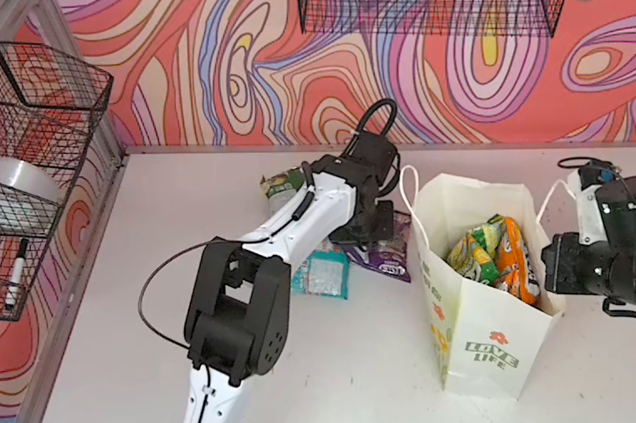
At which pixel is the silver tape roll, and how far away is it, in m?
(20, 180), 0.747 m
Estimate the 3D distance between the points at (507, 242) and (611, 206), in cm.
31.3
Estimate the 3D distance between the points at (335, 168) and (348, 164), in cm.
2.0
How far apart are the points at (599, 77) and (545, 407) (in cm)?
62.3
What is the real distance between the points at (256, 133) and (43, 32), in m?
0.41
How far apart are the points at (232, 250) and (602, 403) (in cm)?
61.0
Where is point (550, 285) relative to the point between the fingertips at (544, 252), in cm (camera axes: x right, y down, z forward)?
-2.0, 2.8, -10.2
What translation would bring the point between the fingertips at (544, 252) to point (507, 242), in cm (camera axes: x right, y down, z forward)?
-2.4, -0.8, 10.7
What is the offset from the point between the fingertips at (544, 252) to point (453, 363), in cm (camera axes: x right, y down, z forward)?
-10.4, 15.9, 8.3
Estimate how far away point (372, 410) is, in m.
0.90
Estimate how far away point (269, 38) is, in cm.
109.5
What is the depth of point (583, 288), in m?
0.67
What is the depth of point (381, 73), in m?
1.16
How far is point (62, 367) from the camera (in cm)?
93.6
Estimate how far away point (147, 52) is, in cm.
110.2
